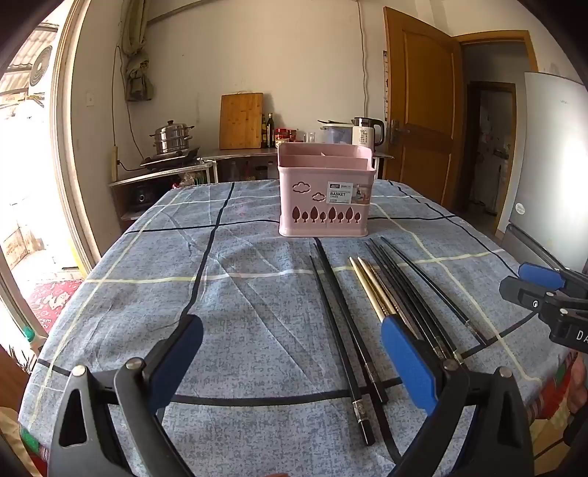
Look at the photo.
The distance between the lens and the counter near (239, 152) is 129.9 cm.
Between the steel steamer pot near (172, 138) and the wooden cutting board near (241, 121), the one more in the foreground is the steel steamer pot.
The surface at (366, 106) and the blue checked tablecloth near (221, 294) differ in depth, and the closer of them is the blue checked tablecloth near (221, 294).
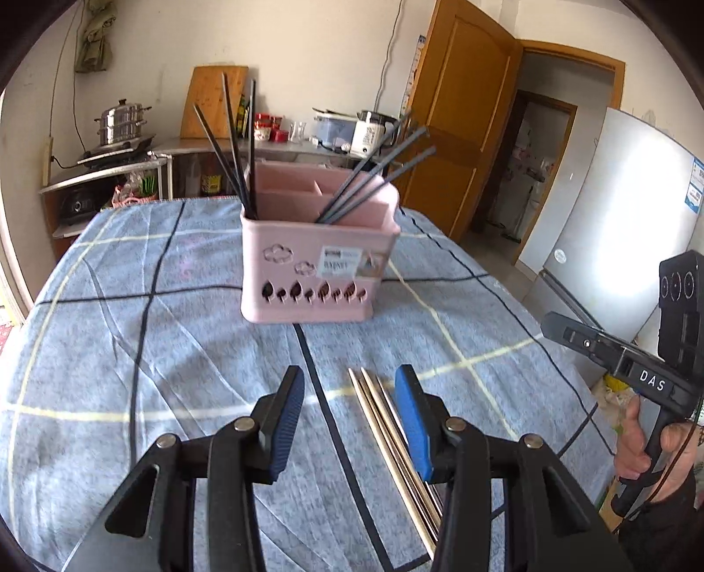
The distance between the lens and the pink holder near (307, 273) is 25.0 cm.
Between the surface at (396, 86) and the pale chopsticks near (387, 422), the one more in the foreground is the pale chopsticks near (387, 422).
The surface at (494, 243) and the blue checked cloth near (131, 352) differ in depth, and the closer of them is the blue checked cloth near (131, 352).
